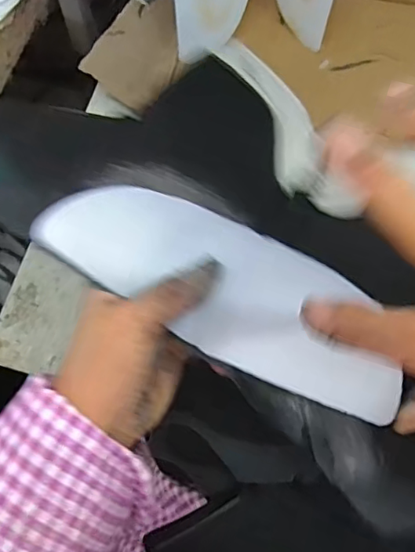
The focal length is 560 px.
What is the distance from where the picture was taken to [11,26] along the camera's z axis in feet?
1.548

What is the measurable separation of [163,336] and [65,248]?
70 mm

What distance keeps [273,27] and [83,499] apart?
1.358ft

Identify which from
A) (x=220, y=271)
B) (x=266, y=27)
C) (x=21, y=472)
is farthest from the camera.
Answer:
(x=266, y=27)

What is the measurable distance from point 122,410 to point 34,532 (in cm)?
6.6

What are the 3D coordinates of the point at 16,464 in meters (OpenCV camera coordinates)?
(-0.092, 0.090, 0.291)

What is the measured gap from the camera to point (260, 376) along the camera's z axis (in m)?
0.295

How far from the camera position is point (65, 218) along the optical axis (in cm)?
29.9

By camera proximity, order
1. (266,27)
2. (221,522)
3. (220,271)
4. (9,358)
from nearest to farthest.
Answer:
(220,271), (221,522), (9,358), (266,27)

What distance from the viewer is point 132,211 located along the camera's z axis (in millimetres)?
316

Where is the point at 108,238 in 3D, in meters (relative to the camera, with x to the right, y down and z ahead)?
(-0.054, -0.021, 0.309)

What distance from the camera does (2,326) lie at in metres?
0.452

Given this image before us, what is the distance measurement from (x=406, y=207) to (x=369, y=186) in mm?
14

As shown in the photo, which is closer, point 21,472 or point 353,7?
point 21,472

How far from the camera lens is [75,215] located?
0.302 metres

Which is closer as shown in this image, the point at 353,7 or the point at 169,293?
the point at 169,293

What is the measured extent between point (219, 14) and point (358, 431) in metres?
0.360

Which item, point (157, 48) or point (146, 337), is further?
point (157, 48)

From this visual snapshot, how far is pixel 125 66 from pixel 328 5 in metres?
0.190

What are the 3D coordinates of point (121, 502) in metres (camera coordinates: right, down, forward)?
(-0.044, 0.116, 0.309)

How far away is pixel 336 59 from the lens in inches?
19.05

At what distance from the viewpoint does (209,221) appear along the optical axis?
328mm

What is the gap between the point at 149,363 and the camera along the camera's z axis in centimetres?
30.7
